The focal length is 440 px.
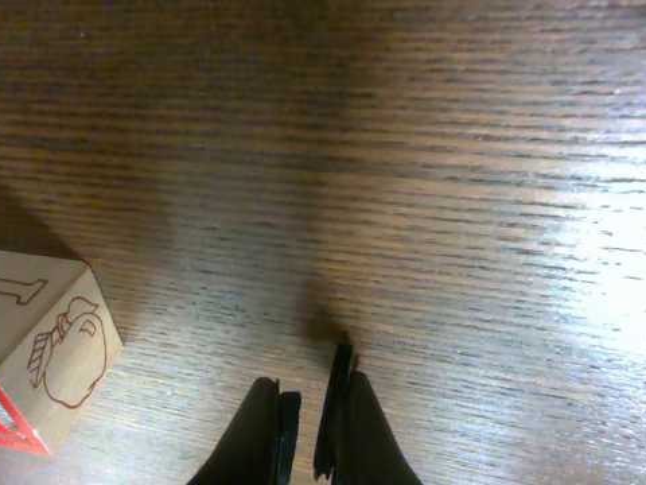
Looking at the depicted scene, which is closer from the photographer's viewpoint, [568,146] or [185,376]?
[568,146]

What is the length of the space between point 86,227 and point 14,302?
21mm

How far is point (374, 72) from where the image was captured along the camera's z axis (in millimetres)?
60

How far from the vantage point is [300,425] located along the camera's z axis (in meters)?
0.12

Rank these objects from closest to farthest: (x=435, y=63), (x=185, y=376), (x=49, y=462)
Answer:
1. (x=435, y=63)
2. (x=185, y=376)
3. (x=49, y=462)

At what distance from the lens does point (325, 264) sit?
0.08 meters

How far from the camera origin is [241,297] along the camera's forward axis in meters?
0.09

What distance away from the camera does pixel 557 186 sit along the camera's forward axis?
0.217 feet

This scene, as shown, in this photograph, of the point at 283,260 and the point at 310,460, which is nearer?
the point at 283,260

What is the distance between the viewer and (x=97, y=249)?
0.09m

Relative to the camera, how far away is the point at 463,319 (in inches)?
3.34

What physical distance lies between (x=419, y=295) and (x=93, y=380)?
0.08 meters

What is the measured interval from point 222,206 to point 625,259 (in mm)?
66

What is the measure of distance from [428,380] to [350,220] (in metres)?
0.04

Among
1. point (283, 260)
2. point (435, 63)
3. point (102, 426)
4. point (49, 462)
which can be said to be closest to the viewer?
point (435, 63)

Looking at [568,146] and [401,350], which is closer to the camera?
[568,146]

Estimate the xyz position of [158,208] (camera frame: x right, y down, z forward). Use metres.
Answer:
(-0.032, -0.007, 0.081)

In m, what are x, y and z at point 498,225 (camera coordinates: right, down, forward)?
(0.027, -0.003, 0.071)

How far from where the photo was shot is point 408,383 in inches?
3.90

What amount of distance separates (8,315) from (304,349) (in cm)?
6.1

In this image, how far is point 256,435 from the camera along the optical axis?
6.4cm

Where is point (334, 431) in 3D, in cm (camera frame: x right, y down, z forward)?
(0.2, 3.4, 7.9)
